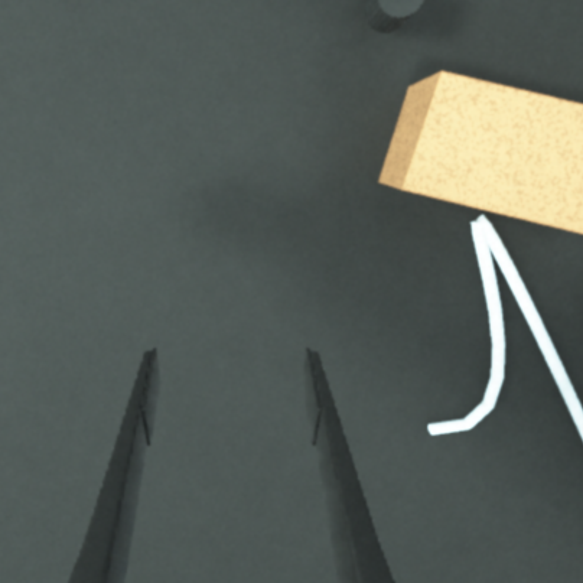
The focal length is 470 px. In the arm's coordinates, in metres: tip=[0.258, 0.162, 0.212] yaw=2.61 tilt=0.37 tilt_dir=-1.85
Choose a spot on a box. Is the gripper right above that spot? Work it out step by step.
Box: at (536, 158)
Spot straight below the gripper: (255, 254)
Gap right in the image ≈ 0.118 m
Gap up in the image ≈ 0.054 m
Image right, in the arm's axes = (cos(yaw), sin(yaw)) = (cos(2.61), sin(2.61)) = (-0.862, 0.507)
Image up, in the arm's axes = (-sin(yaw), cos(yaw)) = (-0.507, -0.862)
Move = gap right × image right + gap up × image up = 0.118 × (-0.862, 0.507) + 0.054 × (-0.507, -0.862) = (-0.129, 0.013) m
Target = tip + move = (0.258, 0.162) + (-0.129, 0.013) = (0.129, 0.175) m
Distance to move = √((-0.129)² + 0.013²) = 0.130 m
Lined up (within 0.02 m)? 0.130 ≥ 0.02, so no
